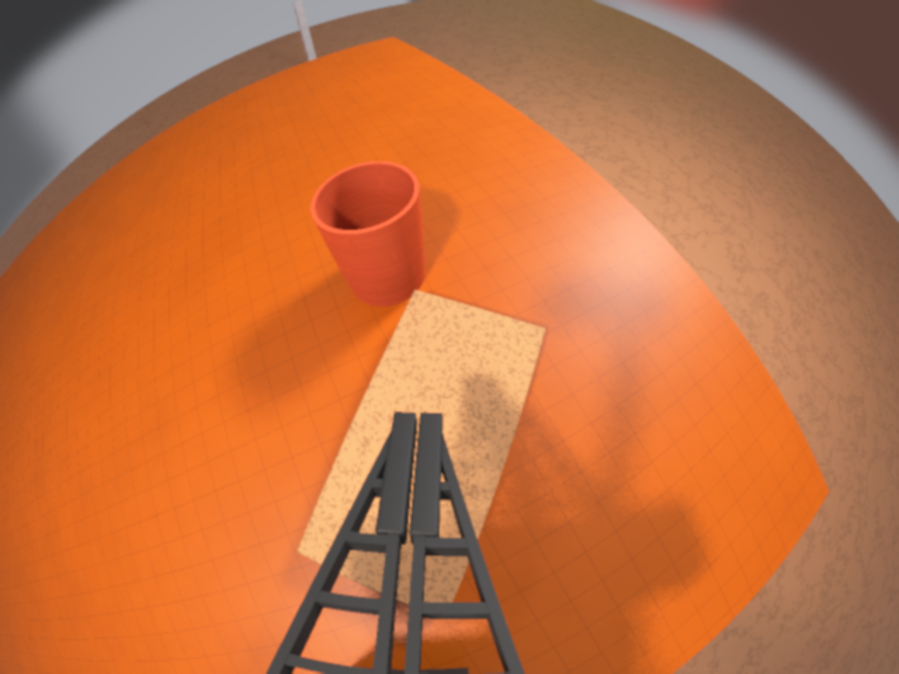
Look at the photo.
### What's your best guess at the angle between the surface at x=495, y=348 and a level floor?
0 degrees

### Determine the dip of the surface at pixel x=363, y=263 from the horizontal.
88 degrees

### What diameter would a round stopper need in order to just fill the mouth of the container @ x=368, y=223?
6.2 cm

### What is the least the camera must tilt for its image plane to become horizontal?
27 degrees

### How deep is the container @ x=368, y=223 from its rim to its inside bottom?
7.9 cm

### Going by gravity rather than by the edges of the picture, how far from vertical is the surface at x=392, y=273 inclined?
3 degrees

